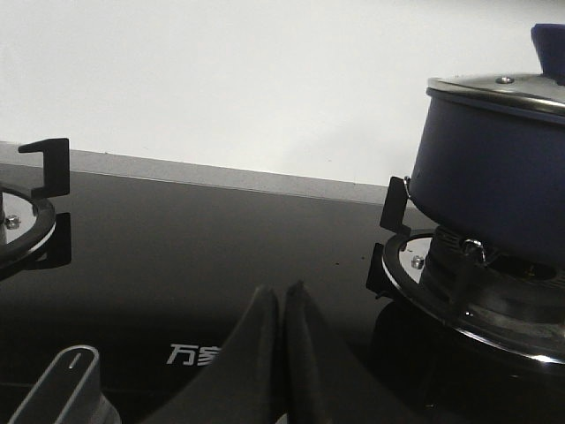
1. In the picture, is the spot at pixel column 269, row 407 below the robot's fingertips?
yes
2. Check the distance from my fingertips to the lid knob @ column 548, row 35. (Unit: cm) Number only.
26.5
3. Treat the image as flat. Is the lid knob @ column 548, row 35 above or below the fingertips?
above
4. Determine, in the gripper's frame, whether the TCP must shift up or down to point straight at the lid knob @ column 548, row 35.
up
